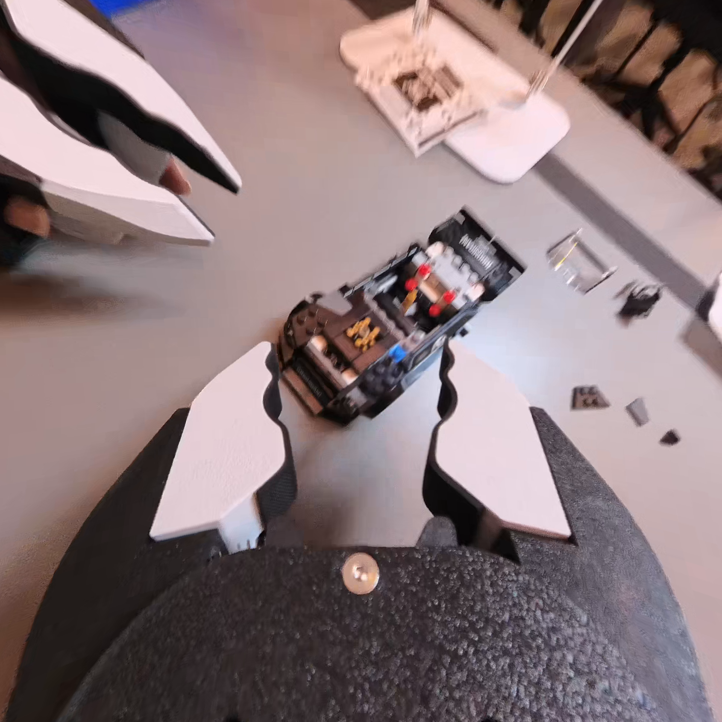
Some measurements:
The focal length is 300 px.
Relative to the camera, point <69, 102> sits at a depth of 13.1 cm.
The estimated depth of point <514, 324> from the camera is 23.0 cm.
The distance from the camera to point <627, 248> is 29.0 cm.
